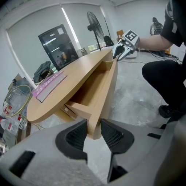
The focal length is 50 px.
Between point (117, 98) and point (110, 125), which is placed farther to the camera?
point (117, 98)

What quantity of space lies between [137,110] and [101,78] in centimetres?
46.6

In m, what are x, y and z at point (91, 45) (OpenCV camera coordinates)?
(-0.063, -1.768, 1.674)

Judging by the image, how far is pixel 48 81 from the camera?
0.611 feet

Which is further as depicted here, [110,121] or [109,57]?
[109,57]

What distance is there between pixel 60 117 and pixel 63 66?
79.7 centimetres

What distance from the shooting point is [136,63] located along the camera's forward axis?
39.61 inches

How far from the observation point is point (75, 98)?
0.897 ft

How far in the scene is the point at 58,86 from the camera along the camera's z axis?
7.62 inches

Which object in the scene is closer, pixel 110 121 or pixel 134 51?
pixel 110 121

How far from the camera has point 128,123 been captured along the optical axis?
1.290 feet

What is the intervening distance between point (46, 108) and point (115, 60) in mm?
368

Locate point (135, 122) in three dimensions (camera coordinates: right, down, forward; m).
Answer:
(0.370, 0.256, 0.371)

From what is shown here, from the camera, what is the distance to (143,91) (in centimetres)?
52.0

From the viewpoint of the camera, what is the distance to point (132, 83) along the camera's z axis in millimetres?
657

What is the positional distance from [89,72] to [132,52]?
0.999 feet

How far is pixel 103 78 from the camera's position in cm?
32.3
